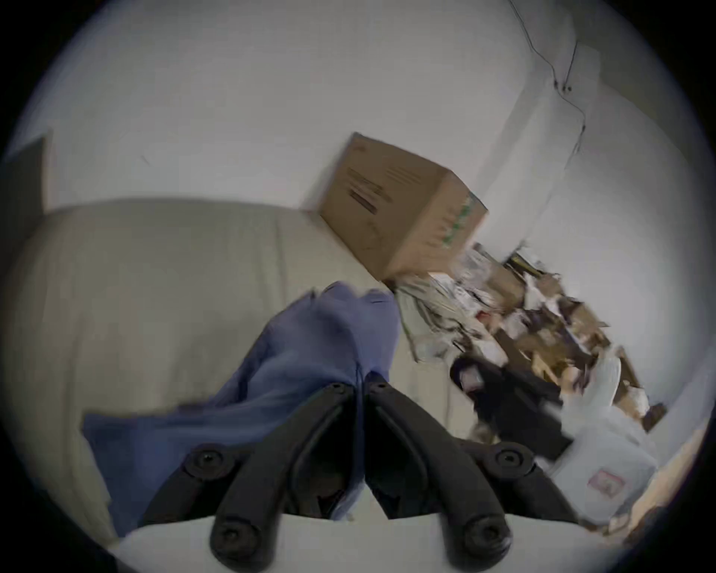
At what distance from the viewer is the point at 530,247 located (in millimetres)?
2365

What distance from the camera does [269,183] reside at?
0.860m

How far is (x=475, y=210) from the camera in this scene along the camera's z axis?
85.5 cm

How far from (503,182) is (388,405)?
244.6 centimetres

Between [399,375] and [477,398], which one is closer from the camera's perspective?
[477,398]

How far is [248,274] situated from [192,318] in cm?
21.4

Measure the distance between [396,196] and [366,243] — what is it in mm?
224

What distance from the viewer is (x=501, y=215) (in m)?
1.971

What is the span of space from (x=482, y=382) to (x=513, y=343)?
3.397 feet

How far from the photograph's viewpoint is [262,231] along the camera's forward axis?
2.436 feet

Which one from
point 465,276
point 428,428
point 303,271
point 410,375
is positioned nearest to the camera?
point 428,428

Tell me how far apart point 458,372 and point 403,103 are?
1.304 meters

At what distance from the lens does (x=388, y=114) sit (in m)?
0.890

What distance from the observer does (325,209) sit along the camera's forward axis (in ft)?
3.500

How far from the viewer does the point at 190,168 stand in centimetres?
58.9

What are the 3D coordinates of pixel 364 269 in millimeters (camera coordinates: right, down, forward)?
(24, -71, 851)

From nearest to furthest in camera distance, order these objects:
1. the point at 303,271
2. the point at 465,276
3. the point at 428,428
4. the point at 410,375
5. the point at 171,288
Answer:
the point at 428,428, the point at 171,288, the point at 410,375, the point at 303,271, the point at 465,276

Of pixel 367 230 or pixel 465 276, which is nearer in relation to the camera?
pixel 367 230

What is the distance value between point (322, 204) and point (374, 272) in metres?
0.546

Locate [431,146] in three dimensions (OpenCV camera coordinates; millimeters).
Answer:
(493, -950, 1173)

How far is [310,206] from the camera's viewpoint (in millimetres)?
1086

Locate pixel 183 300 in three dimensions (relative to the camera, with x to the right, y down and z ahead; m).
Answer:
(-0.383, 0.029, 0.362)

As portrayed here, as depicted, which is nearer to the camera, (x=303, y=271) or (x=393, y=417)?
(x=393, y=417)
